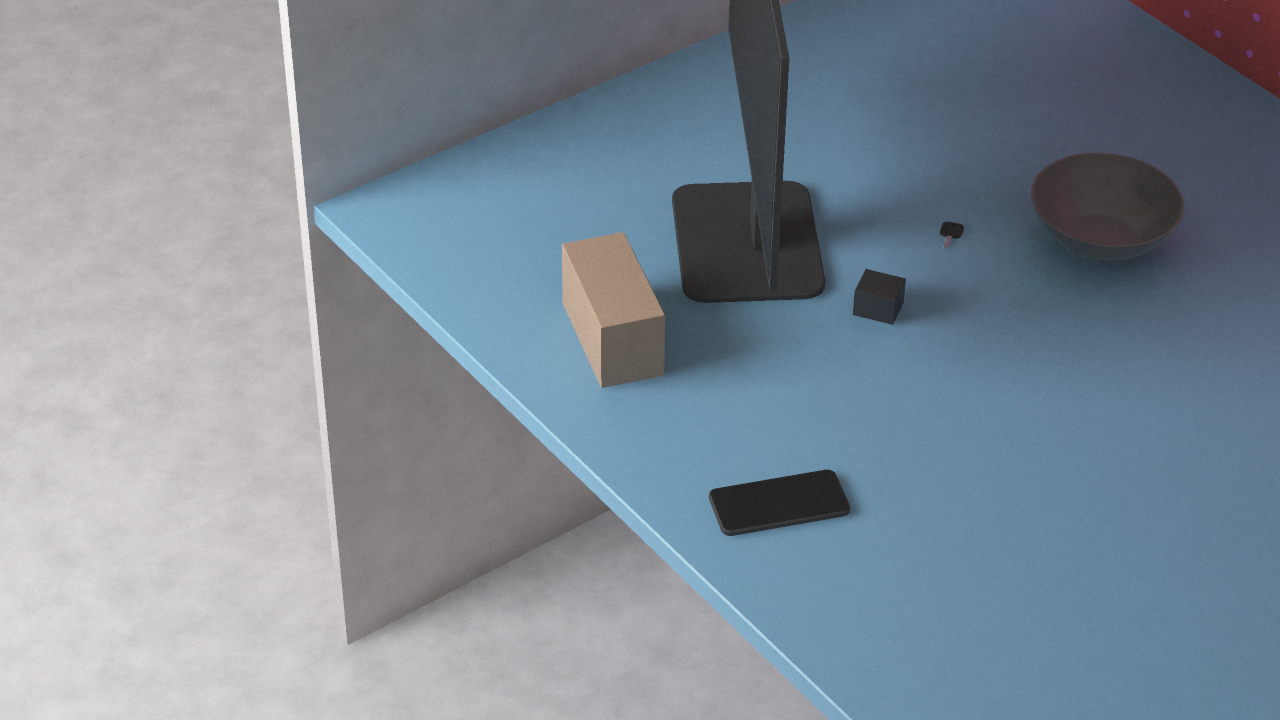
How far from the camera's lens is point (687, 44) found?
3567 millimetres

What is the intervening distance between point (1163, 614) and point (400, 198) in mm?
1090

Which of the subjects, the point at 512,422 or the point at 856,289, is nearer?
the point at 856,289

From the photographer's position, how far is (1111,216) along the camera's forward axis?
3.300m

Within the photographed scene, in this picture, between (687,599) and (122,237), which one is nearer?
(687,599)

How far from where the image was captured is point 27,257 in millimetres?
4470

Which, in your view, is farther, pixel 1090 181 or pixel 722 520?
pixel 1090 181

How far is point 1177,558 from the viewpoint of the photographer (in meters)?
2.869

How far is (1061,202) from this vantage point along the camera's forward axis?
3.299 metres

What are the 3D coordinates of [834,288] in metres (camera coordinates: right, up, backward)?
(0.231, 0.085, -3.199)

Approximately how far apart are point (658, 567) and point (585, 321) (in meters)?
0.945

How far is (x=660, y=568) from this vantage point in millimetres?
3946

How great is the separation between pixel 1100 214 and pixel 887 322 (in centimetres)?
34.2

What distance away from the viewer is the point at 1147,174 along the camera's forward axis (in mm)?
3292

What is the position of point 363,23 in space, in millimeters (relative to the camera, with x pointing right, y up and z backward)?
(-328, 399, -3194)

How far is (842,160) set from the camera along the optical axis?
11.111ft

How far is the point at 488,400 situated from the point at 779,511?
897mm

